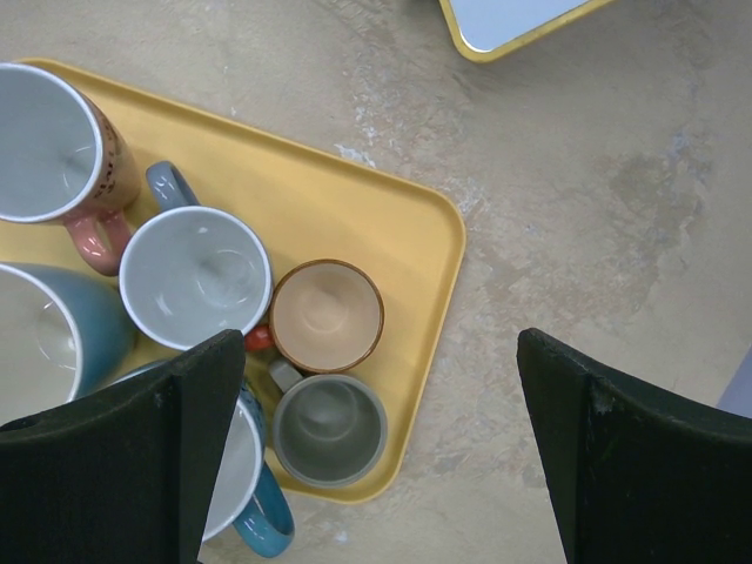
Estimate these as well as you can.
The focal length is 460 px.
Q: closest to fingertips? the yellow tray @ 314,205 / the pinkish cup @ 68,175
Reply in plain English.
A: It's the yellow tray.
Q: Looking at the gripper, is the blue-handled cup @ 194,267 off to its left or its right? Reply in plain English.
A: Confirmed: left.
